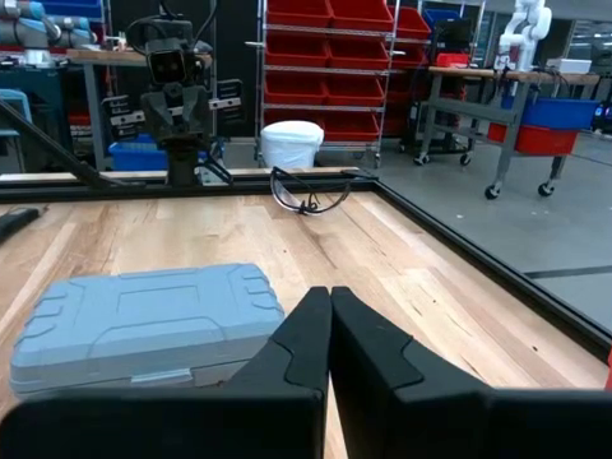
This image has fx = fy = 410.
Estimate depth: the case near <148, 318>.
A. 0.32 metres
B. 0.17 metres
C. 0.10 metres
A. 0.32 metres

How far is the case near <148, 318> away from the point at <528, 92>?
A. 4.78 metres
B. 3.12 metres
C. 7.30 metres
B. 3.12 metres

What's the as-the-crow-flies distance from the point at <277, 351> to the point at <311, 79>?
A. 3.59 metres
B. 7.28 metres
A. 3.59 metres

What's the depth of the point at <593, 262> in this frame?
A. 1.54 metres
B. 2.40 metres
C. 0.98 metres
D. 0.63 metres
B. 2.40 metres

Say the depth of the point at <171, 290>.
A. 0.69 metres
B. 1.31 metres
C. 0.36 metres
C. 0.36 metres

